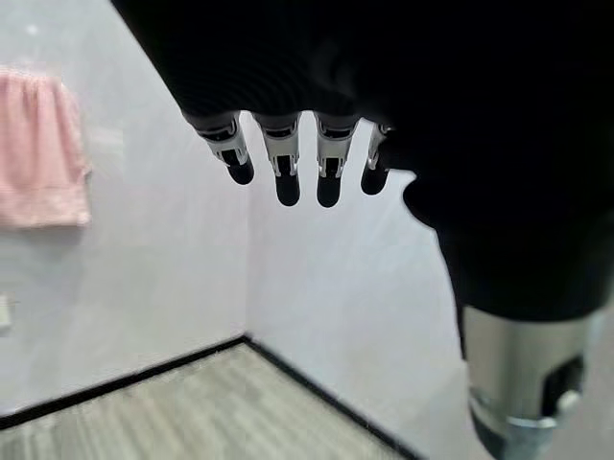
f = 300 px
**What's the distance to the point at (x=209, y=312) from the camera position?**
Approximately 101.0 centimetres.

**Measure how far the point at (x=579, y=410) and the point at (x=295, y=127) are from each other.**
Roughly 68.0 centimetres in a straight line.

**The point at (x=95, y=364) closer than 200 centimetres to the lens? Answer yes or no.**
yes

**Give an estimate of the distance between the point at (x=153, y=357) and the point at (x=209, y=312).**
~20.6 centimetres

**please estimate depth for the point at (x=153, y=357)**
I'd say 93.1 centimetres.

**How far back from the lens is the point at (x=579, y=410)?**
Roughly 50.8 centimetres.

